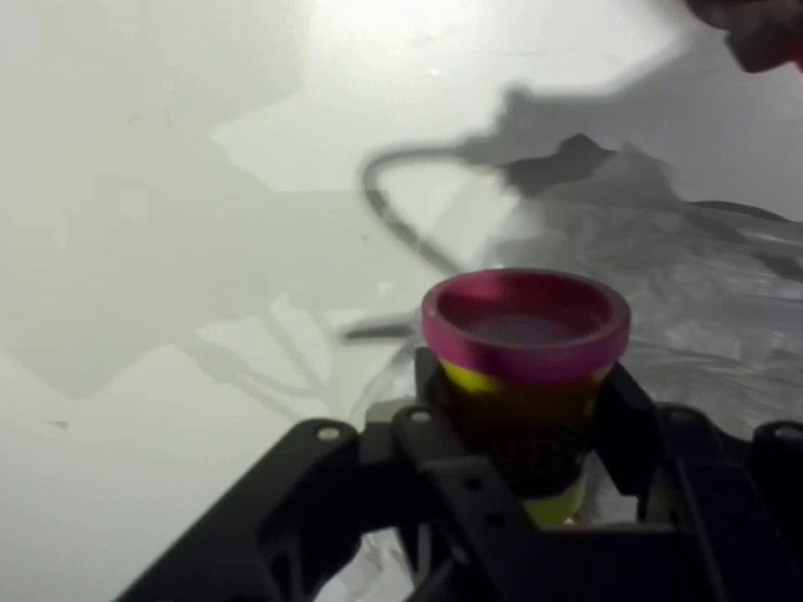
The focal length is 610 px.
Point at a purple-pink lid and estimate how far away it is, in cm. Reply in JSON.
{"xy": [525, 324], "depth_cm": 15.9}
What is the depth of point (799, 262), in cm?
24.1
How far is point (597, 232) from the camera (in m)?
0.253
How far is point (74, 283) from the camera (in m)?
0.338
